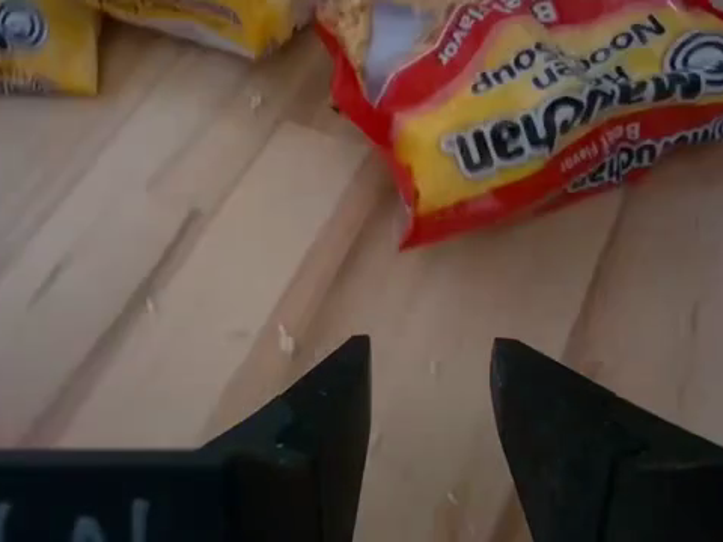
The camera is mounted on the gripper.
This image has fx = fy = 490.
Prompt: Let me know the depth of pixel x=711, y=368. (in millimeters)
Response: around 139 mm

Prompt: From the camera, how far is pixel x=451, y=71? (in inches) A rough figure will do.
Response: around 6 in

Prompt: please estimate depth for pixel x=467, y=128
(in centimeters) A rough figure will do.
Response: around 14 cm

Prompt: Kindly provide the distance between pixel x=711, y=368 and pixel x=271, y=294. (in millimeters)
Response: around 143 mm

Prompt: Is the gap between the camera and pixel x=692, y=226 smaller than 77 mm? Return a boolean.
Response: false

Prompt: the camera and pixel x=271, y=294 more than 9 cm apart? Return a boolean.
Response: true

